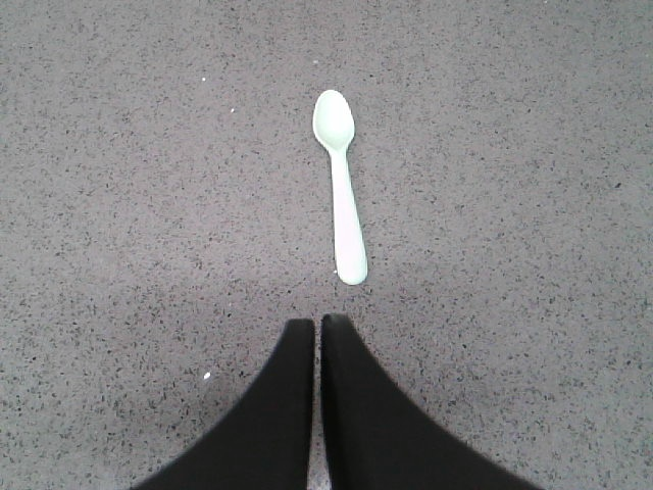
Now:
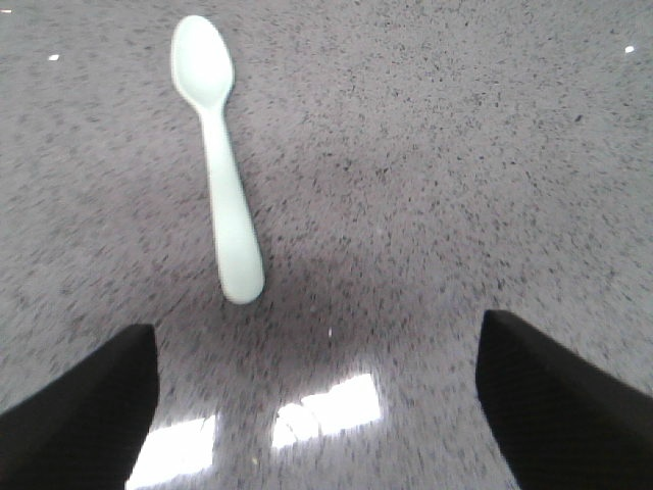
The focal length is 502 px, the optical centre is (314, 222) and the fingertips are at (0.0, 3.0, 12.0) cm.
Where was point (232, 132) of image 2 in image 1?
[350, 169]
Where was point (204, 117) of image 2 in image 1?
[333, 157]
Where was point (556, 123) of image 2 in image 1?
[599, 186]
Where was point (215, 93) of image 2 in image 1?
[342, 141]
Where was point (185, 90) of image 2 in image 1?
[320, 138]
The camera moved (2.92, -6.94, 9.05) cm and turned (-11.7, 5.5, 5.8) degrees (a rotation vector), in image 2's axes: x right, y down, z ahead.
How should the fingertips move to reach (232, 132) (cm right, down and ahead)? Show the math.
Same point in image 1: (350, 169)
Lens distortion: small
With the camera's turn undone = (350, 169) rotated by (11.7, -5.5, -5.8) degrees = (291, 61)
Shift in y = 61 − 132 = -71 px
Pixels from centre = 61 − 222 = -161 px
Depth = (focal length × move down − pixels from centre × move ahead) ÷ shift = (502 × (-6.94) − (-161) × 9.05) ÷ (-71) = (-3483.88 − (-1457.05)) ÷ (-71) = -2026.83 ÷ (-71) = 28.5 cm
Right of the camera = (x − centre x) × depth ÷ focal length = (232 − 314) × 28.5 ÷ 502 = -4.7 cm
Down from the camera = (y − centre y) × depth ÷ focal length = (132 − 222) × 28.5 ÷ 502 = -5.1 cm
Offset = (right, down, depth) − fingertips = (-4.7, -5.1, 28.5) − (0.0, 3.0, 12.0) = (-4.7, -8.1, 16.5) cm
Between the fingers? no
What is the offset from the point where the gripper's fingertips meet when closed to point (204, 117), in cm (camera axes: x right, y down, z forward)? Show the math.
Same point in image 1: (333, 157)
Lens distortion: small
With the camera's turn undone = (333, 157) rotated by (11.7, -5.5, -5.8) degrees = (272, 49)
Shift in x = 272 − 204 = 68 px
Pixels from centre = 272 − 314 = -42 px
Depth = (focal length × move right − pixels from centre × move ahead) ÷ shift = (502 × 2.92 − (-42) × 9.05) ÷ 68 = (1465.84 − (-380.1)) ÷ 68 = 1845.94 ÷ 68 = 27.1 cm
Right of the camera = (x − centre x) × depth ÷ focal length = (204 − 314) × 27.1 ÷ 502 = -5.9 cm
Down from the camera = (y − centre y) × depth ÷ focal length = (117 − 222) × 27.1 ÷ 502 = -5.7 cm
Offset = (right, down, depth) − fingertips = (-5.9, -5.7, 27.1) − (0.0, 3.0, 12.0) = (-5.9, -8.7, 15.1) cm
Between the fingers? no
